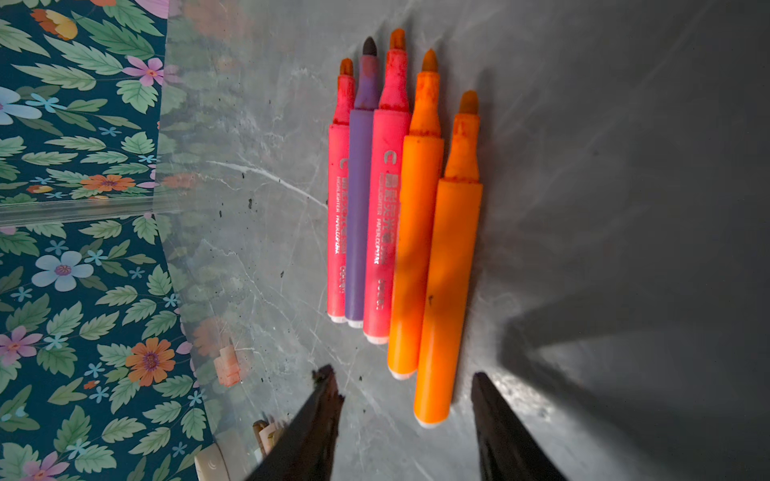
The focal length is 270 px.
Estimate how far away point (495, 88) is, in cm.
8.8
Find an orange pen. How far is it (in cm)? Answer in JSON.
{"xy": [458, 194], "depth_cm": 8.8}
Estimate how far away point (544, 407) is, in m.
0.09
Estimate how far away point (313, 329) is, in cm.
20.4
